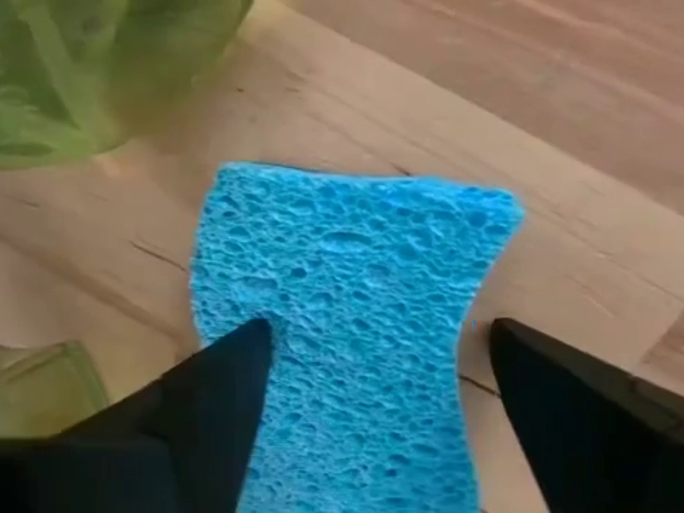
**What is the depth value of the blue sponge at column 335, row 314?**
111 mm

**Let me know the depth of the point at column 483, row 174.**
102 mm

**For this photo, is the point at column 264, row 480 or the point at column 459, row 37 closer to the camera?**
the point at column 459, row 37

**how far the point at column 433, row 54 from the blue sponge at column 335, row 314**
62 mm

